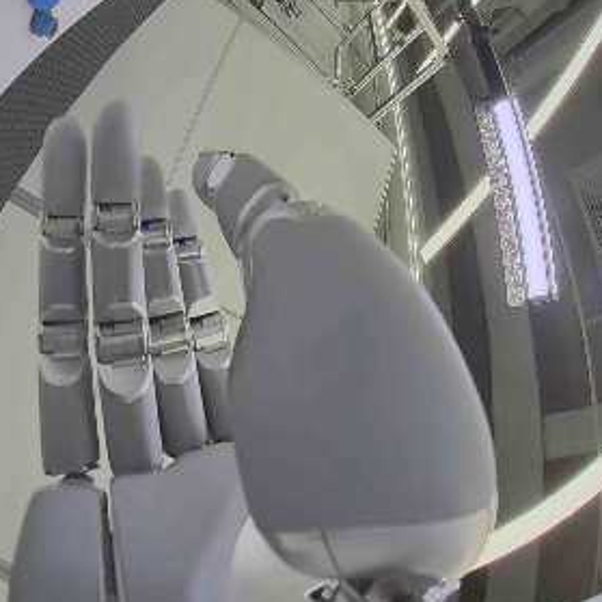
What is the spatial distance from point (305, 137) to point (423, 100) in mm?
2247

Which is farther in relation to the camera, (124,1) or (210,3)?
(210,3)

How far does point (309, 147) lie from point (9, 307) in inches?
52.11

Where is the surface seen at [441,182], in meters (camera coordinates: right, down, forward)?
(1.356, -0.867, 2.543)

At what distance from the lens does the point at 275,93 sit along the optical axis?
1.11 m

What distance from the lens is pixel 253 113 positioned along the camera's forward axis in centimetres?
108.5

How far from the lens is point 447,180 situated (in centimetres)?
248.1

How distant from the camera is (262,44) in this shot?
102.0 centimetres

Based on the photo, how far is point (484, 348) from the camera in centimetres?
203.2

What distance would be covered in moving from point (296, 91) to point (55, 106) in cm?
109.4

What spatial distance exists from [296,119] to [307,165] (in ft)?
0.56

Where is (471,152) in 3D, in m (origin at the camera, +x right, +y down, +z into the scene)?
(1.550, -1.010, 2.252)

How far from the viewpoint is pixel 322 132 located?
4.153 feet

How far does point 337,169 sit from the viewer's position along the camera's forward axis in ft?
4.45

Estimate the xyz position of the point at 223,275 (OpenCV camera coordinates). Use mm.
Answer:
(-310, -81, 1140)

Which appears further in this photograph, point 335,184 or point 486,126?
point 335,184

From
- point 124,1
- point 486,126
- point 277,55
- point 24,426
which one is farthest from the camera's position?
point 277,55

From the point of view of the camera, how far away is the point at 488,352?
1994 mm

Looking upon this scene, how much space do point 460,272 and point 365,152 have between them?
1378 millimetres

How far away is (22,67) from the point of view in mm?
149

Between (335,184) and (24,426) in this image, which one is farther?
(335,184)

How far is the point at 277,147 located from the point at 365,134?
1.689ft

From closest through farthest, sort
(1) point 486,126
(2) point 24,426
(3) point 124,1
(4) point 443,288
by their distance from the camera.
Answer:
(3) point 124,1, (1) point 486,126, (2) point 24,426, (4) point 443,288
